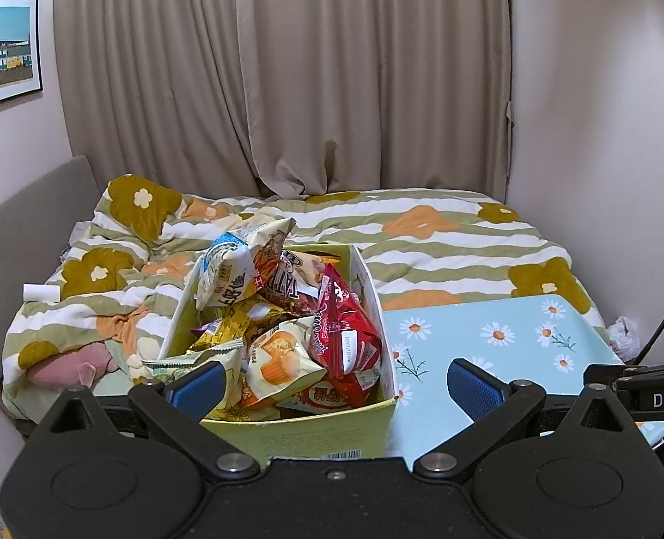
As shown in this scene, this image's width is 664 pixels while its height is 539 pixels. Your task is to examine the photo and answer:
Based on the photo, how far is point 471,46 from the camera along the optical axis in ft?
4.061

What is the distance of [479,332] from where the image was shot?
1.740 ft

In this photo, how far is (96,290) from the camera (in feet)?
2.956

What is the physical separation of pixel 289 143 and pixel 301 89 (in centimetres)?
25.3

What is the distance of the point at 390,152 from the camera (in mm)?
1574

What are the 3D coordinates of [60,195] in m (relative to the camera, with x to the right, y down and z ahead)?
(-1.163, -0.332, 1.113)

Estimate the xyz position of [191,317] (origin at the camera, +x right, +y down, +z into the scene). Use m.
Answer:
(-0.190, 0.064, 0.437)

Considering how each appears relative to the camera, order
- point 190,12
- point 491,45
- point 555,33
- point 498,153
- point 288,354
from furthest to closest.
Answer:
point 498,153
point 491,45
point 190,12
point 555,33
point 288,354

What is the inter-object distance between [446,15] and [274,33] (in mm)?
749

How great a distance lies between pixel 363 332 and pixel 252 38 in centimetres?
132.5

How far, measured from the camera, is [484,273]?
977 mm

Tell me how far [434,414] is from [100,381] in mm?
797

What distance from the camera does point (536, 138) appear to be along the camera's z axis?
1243 millimetres

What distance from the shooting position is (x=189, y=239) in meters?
1.176

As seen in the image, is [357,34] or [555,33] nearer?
[555,33]

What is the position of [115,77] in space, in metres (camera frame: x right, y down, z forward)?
(-0.992, -0.894, 1.166)

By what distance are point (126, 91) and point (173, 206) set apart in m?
0.677

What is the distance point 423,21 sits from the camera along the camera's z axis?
3.878ft

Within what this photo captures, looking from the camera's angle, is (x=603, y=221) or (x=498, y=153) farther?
(x=498, y=153)

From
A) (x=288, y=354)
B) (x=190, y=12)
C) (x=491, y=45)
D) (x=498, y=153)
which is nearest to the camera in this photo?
(x=288, y=354)

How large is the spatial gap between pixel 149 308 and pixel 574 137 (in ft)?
5.082

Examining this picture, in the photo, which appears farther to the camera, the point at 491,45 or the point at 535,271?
the point at 491,45

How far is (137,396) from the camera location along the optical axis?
0.271ft
